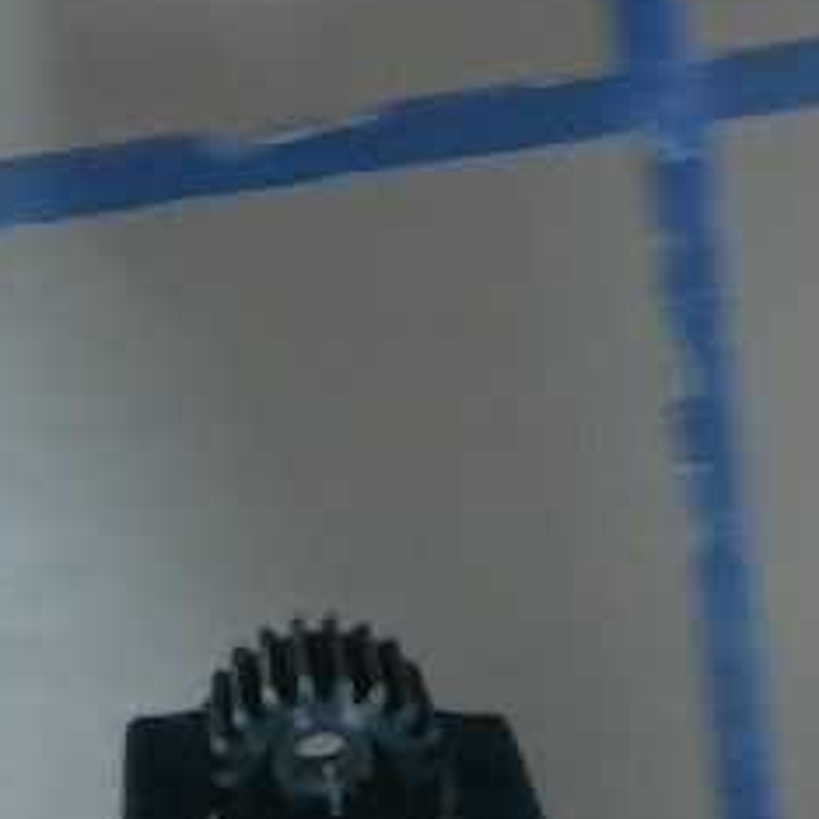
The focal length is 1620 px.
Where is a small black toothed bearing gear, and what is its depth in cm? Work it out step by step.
Location: (316, 715)
Opposite edges: (211, 750), (442, 750)
Size in pixels = 442 − 211 = 231 px
Actual size ≈ 2.1 cm
Distance = focal length × actual size / size in pixels = 1620 × 2.1 / 231 = 14.7 cm
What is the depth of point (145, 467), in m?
0.245
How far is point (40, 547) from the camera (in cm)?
24.9
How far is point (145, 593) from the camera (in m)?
0.252
